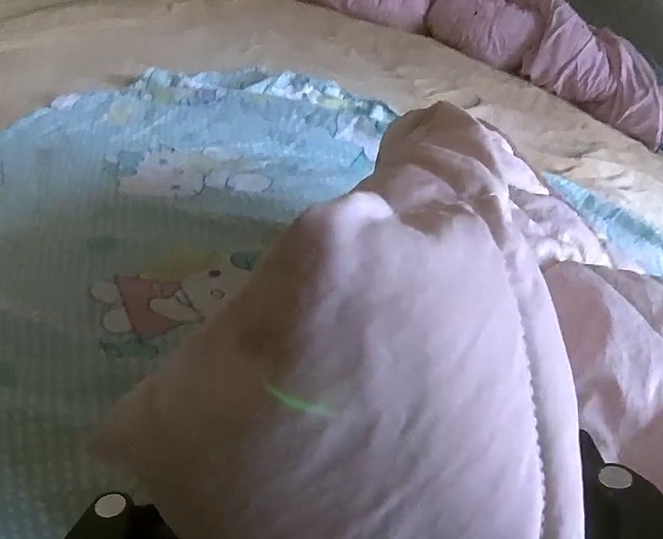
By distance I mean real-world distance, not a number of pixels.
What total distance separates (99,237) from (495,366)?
0.264 meters

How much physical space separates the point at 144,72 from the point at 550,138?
0.675 metres

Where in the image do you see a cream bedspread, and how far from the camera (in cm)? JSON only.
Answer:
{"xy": [280, 31], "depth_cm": 84.5}

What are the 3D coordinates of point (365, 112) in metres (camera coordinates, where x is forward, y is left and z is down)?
(0.528, -0.037, -0.191)

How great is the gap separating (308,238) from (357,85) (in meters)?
0.652

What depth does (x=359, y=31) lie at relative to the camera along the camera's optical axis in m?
1.052

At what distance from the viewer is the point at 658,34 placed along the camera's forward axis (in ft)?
4.346

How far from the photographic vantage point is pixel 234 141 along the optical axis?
393 millimetres

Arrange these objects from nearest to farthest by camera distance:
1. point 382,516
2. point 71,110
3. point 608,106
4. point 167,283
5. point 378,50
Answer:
point 382,516
point 167,283
point 71,110
point 378,50
point 608,106

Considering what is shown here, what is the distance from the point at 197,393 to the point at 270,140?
0.370 m

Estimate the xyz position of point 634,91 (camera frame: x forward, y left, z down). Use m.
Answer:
(0.983, -0.821, -0.520)

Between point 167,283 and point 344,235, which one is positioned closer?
point 344,235

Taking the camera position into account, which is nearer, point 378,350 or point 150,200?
point 378,350

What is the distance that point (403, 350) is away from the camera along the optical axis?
0.204 feet

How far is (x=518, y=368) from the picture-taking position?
6.7cm

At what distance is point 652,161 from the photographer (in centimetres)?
94.4

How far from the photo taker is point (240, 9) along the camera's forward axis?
92.5 cm

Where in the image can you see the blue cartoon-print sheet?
(24, 272)

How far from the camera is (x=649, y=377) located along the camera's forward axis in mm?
114

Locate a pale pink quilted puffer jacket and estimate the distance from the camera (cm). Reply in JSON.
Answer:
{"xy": [411, 374], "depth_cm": 6.1}
